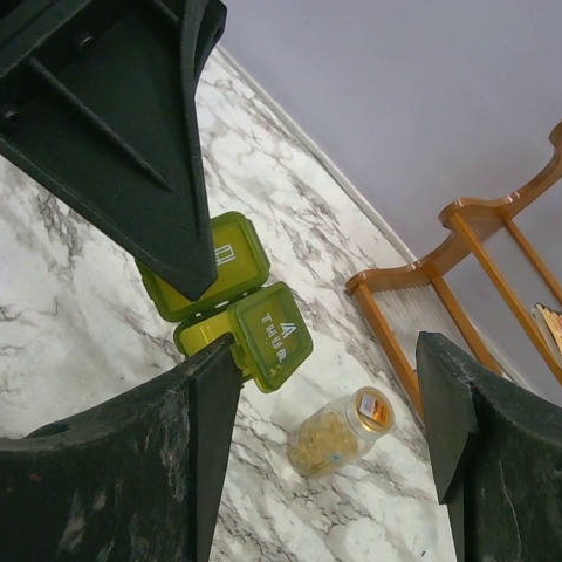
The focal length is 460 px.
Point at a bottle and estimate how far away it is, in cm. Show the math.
Position in the image: (340, 433)
Opposite edges: (323, 407), (357, 458)
Apparent span = sqrt((357 - 323)**2 + (458 - 407)**2) = 61 px
Real span ~ 4.8 cm
Depth = focal length * real span / apparent span = 460 * 4.8 / 61 = 36.2 cm
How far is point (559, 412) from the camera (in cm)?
8.3
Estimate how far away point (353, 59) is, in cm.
67.0
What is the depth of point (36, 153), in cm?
13.0
